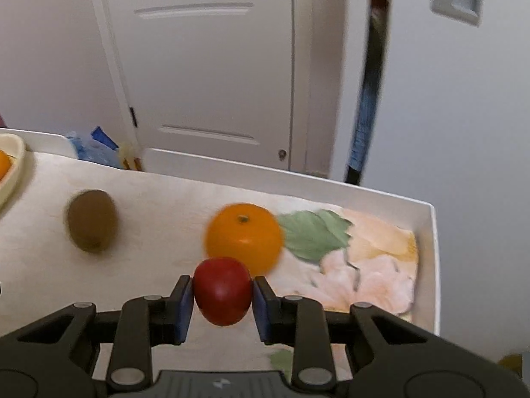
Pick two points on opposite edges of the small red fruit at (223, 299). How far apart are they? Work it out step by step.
Real size ~ 3.1 cm
Endpoints: (220, 257), (225, 325)
Size in pixels = sqrt((225 - 220)**2 + (325 - 257)**2) = 68 px
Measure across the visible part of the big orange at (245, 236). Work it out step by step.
Real size ~ 5.3 cm
Endpoints: (211, 221), (280, 253)
Size in pixels = sqrt((280 - 211)**2 + (253 - 221)**2) = 76 px
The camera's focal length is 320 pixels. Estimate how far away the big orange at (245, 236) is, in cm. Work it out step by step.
Depth = focal length * real size / size in pixels = 320 * 5.3 / 76 = 22.3 cm
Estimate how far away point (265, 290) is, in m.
0.118
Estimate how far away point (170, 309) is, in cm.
9.9
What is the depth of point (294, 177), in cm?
25.8
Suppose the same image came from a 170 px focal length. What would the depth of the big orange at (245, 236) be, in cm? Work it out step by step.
Depth = focal length * real size / size in pixels = 170 * 5.3 / 76 = 11.9 cm
